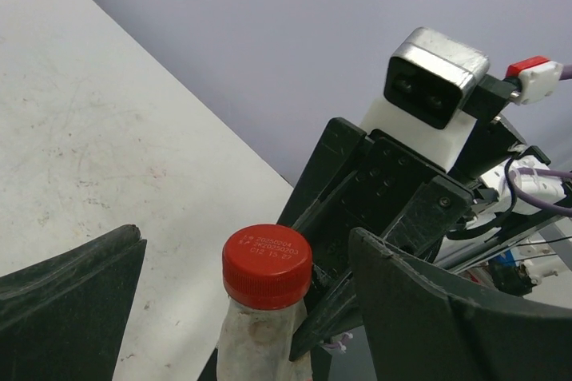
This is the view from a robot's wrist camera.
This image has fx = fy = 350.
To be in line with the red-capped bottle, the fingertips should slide 11 mm to the right.
